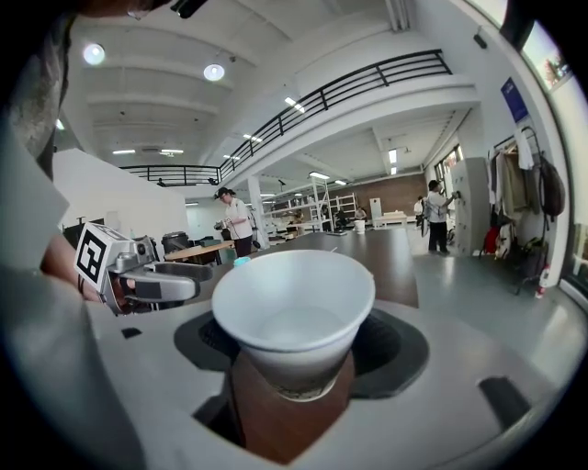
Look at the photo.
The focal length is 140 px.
Is the white paper cup seen at 295,311 in front of the spot at 260,161, as seen from the camera?
(A) No
(B) Yes
Answer:
B
What's the distance to the spot at 310,124 from the camera position?
(A) 2.40 m
(B) 1.17 m
(C) 10.00 m
(D) 4.90 m
Answer:
A
Tell me which of the spot at 201,165 and the spot at 261,138 is more distant from the lens.
(A) the spot at 261,138
(B) the spot at 201,165
Answer:
B
